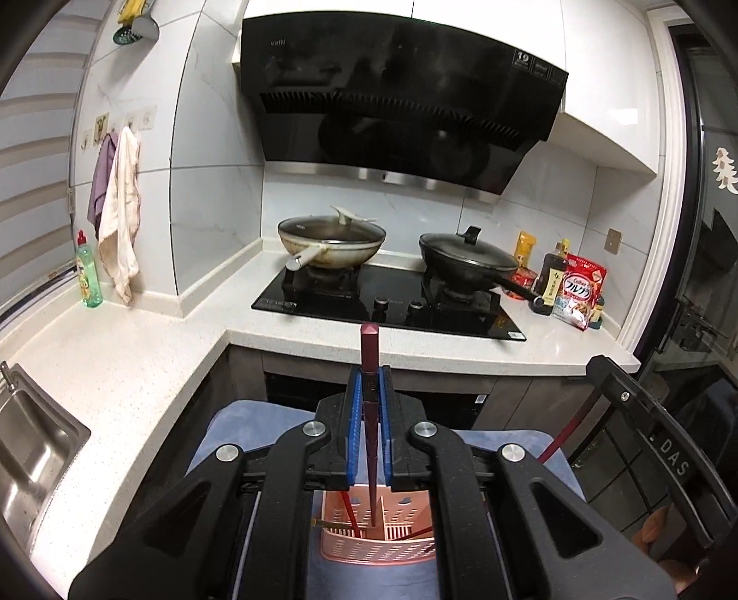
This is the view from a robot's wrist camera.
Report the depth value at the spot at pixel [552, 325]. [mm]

841

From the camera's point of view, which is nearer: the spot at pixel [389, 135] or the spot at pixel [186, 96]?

spot at pixel [186, 96]

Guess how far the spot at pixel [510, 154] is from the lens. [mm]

779

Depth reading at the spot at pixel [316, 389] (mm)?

681

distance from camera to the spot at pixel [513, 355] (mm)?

652

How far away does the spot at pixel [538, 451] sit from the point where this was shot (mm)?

442

